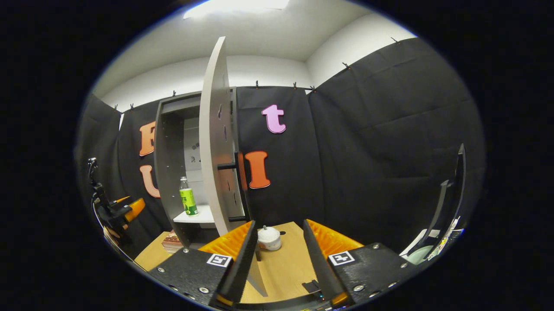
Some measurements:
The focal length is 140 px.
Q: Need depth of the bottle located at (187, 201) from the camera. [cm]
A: 51.5 cm
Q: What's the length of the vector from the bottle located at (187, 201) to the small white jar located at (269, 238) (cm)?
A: 47.9 cm
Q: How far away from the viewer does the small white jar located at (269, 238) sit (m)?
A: 0.639 m
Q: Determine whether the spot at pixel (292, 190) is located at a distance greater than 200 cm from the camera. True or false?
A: false
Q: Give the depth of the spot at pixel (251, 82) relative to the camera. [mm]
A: 1697 mm
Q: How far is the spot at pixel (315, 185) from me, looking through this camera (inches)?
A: 47.8 in
